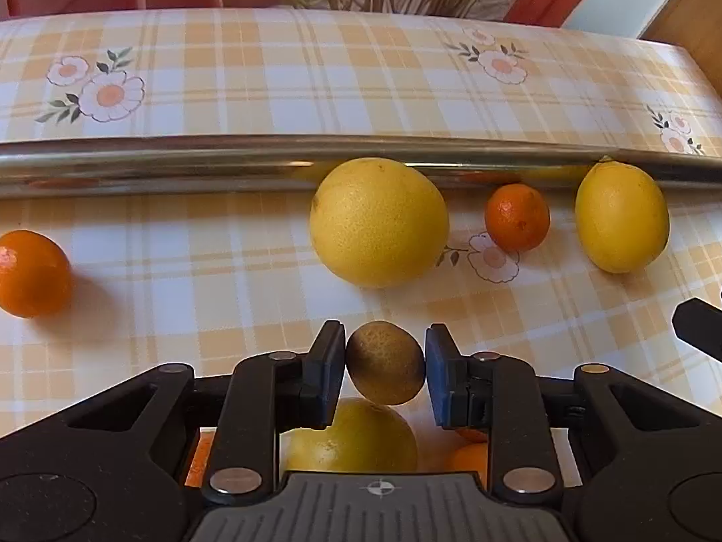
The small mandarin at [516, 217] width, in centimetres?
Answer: Somewhere near 3.5 centimetres.
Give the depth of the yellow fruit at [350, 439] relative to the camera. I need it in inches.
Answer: I'd estimate 5.9 inches.
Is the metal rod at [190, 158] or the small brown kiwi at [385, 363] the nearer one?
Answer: The nearer one is the small brown kiwi.
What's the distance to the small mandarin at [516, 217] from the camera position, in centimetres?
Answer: Roughly 24.3 centimetres from the viewpoint.
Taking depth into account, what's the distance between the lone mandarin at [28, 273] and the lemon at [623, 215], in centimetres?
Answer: Approximately 27.5 centimetres.
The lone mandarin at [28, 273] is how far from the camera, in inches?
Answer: The depth is 6.1 inches.
